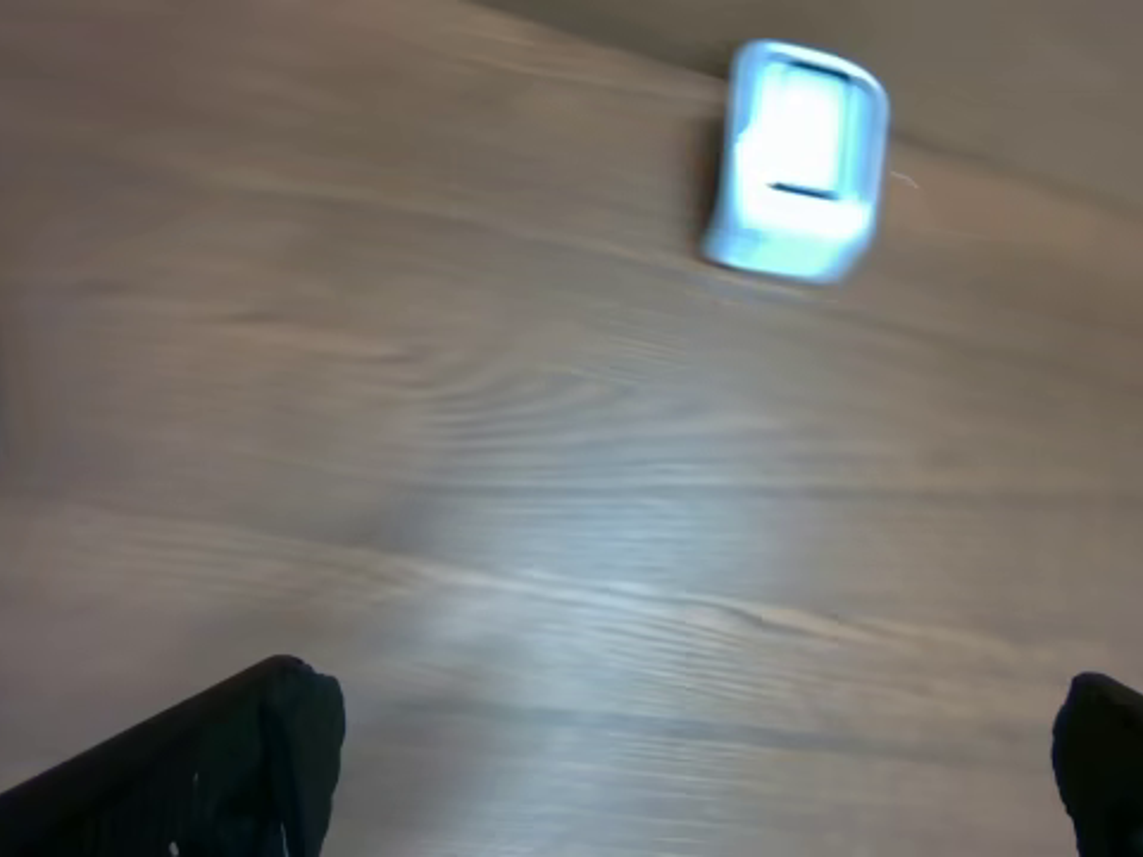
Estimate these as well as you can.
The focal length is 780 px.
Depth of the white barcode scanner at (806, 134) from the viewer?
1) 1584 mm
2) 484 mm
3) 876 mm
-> 2
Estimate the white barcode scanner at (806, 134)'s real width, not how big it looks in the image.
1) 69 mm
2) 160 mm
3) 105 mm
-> 3
